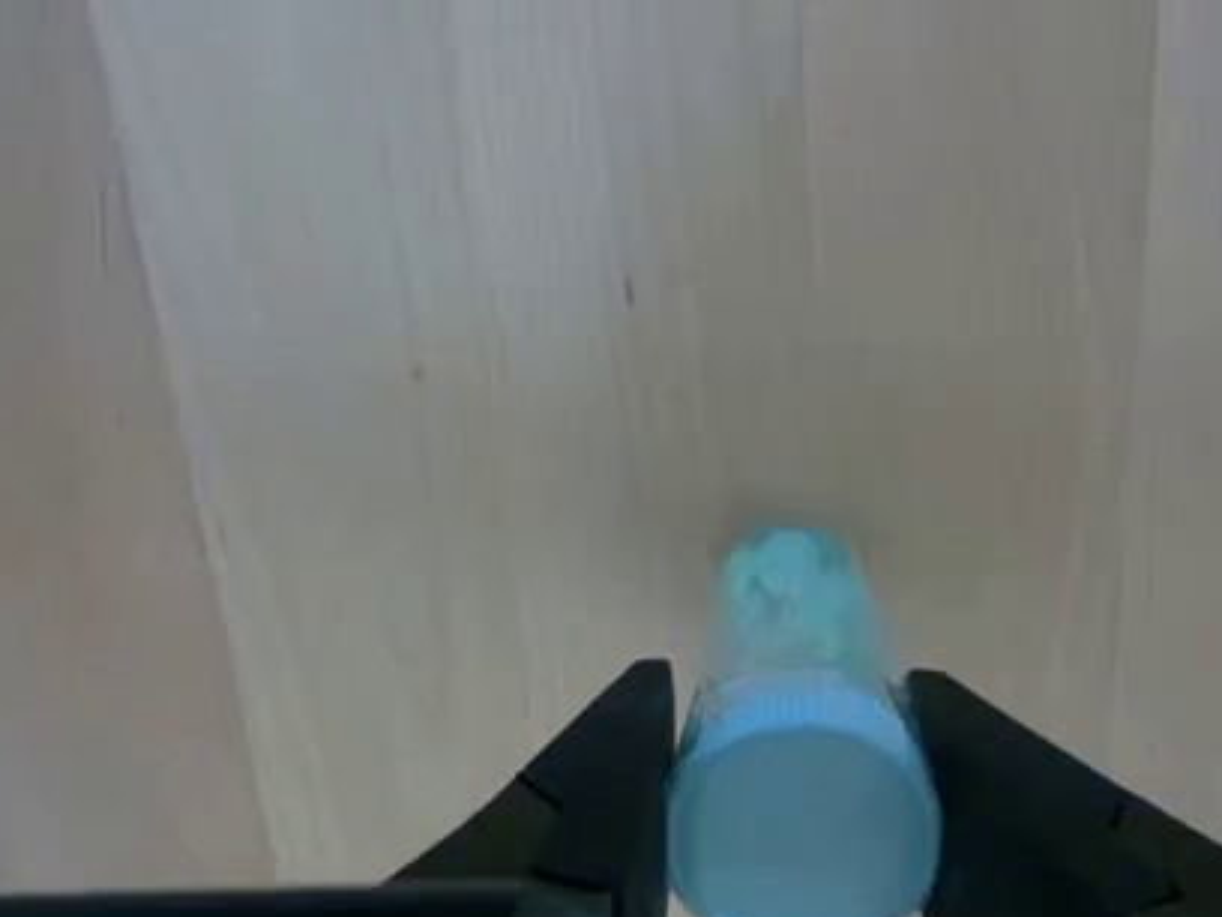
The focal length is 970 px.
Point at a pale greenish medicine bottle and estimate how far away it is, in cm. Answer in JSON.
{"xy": [804, 807], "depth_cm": 8.6}
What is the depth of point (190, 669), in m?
0.15
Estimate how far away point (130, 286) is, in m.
0.14
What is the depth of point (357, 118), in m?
0.13
